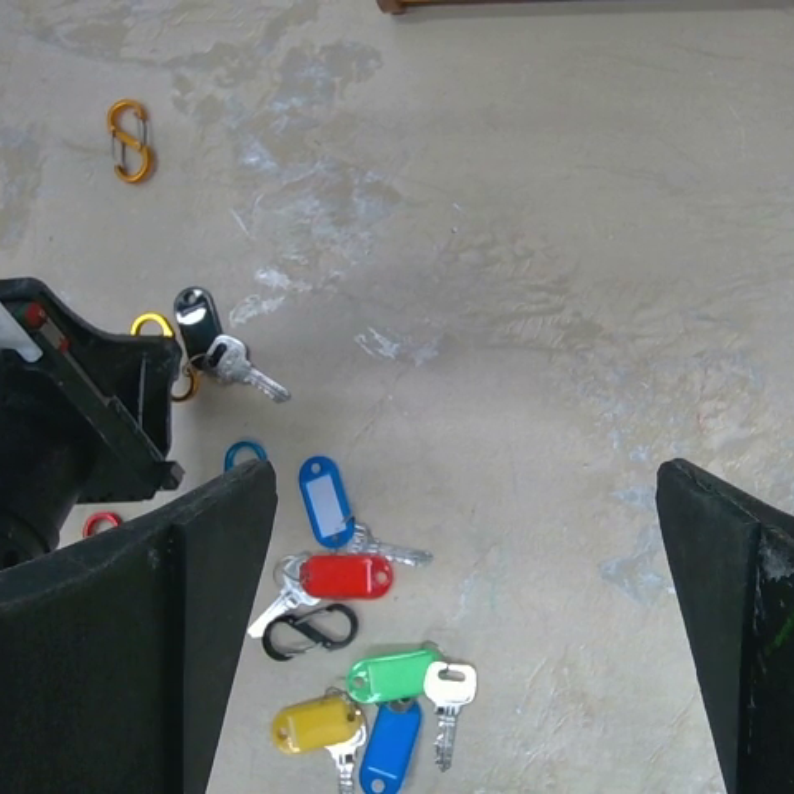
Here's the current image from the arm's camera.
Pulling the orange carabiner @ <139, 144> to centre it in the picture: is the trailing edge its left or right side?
left

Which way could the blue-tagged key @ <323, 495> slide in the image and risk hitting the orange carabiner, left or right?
left

